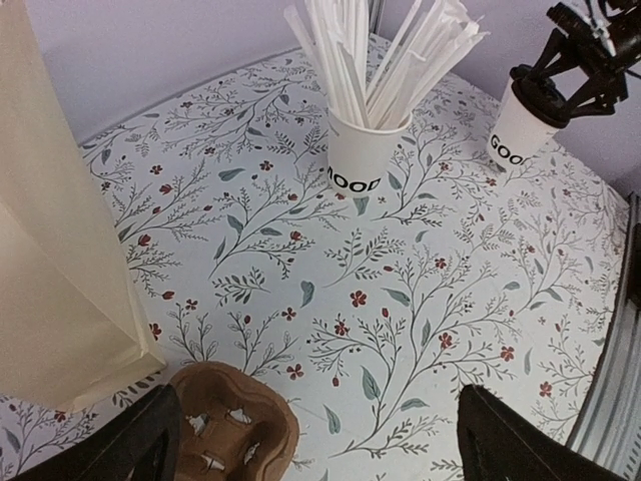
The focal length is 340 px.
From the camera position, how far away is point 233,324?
0.297 meters

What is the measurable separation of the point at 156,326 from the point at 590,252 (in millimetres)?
563

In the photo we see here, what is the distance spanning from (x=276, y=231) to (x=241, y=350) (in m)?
0.131

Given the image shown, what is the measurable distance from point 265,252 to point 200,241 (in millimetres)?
71

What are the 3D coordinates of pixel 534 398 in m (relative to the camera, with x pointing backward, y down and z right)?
(-0.272, 0.165, 0.220)

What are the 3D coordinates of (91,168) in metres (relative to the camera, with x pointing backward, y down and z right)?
(-0.388, -0.091, -0.306)

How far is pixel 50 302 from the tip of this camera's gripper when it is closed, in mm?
138

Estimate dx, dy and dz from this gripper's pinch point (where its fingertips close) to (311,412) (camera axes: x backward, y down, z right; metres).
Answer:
(-0.165, 0.095, -0.005)

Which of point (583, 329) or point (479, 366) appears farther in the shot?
point (583, 329)

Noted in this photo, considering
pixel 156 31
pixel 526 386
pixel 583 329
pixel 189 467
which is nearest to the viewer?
pixel 189 467

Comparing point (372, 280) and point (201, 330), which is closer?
point (201, 330)

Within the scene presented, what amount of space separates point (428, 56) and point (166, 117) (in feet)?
1.231

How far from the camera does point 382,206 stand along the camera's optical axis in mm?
394

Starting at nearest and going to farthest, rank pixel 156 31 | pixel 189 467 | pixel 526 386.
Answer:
pixel 189 467 → pixel 526 386 → pixel 156 31

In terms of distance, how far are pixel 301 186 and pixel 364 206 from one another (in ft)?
0.250

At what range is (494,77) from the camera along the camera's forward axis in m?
0.620

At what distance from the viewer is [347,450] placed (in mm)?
242

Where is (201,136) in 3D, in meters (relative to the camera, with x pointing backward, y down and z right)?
(-0.436, -0.135, -0.158)

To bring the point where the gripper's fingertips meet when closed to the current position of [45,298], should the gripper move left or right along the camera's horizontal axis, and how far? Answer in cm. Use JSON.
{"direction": "left", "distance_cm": 13.1}

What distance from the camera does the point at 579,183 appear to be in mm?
479

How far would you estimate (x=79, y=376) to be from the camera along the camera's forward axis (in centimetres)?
18.8

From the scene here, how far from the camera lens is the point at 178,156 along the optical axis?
41.2cm

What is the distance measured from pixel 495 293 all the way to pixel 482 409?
0.997 ft

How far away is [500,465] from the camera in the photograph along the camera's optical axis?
6.8 cm

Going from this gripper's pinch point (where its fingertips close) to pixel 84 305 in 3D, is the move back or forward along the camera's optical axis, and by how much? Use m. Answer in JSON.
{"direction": "forward", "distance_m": 0.057}

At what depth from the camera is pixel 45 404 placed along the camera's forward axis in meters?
0.185

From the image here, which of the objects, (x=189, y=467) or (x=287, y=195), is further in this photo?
(x=287, y=195)
